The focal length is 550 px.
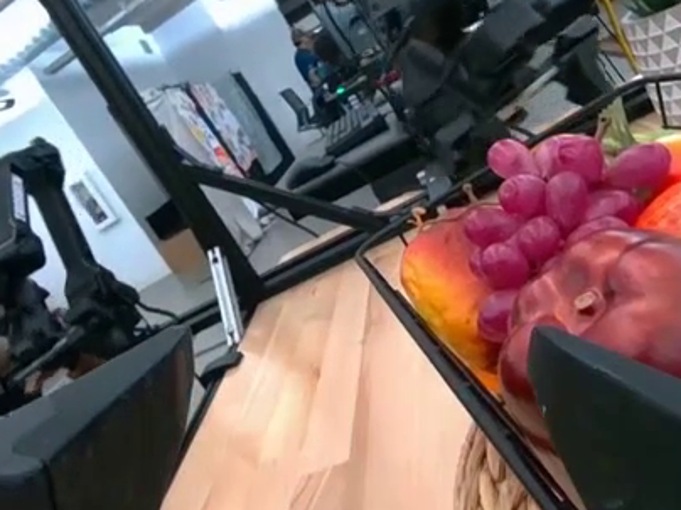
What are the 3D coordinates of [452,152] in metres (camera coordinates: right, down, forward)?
(0.100, -0.092, 0.494)

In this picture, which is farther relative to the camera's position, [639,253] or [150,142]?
[150,142]

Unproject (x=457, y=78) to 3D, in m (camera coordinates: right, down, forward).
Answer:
(0.108, -0.163, 0.505)

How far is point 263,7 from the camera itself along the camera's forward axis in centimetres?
551.7

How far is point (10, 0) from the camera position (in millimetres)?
4808

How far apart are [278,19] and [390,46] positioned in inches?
218.97

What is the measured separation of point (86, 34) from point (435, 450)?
26.12 inches

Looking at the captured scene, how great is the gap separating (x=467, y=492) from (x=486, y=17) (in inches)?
15.01

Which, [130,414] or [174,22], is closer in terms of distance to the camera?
[130,414]

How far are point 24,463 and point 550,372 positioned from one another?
0.085m

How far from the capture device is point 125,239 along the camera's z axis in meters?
5.797

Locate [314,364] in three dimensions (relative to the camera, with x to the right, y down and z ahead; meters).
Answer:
(-0.027, 0.112, 0.556)

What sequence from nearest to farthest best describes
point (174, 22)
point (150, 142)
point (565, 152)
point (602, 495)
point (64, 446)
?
point (64, 446) < point (602, 495) < point (565, 152) < point (150, 142) < point (174, 22)

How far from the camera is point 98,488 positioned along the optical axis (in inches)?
2.66

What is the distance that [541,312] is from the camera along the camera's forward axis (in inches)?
5.04

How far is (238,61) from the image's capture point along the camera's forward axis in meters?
5.627

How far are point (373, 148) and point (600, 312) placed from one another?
3.282ft

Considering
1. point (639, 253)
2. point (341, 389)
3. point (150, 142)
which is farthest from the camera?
point (150, 142)

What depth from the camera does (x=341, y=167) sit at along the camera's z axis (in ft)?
3.597

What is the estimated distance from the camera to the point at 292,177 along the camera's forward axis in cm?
114.4

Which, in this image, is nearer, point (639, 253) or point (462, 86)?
point (639, 253)

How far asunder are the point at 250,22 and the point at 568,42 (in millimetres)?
5641

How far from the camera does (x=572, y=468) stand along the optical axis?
0.311ft
